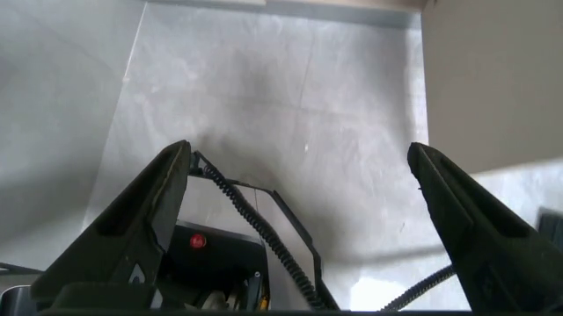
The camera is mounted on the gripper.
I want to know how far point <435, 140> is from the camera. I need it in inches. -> 21.7 in
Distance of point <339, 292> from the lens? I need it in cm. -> 68.3 cm
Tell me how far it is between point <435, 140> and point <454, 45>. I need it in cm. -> 17.2 cm
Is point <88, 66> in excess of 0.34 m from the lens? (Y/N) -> Y
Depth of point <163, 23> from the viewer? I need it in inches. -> 35.3 in
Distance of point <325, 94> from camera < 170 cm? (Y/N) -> Y
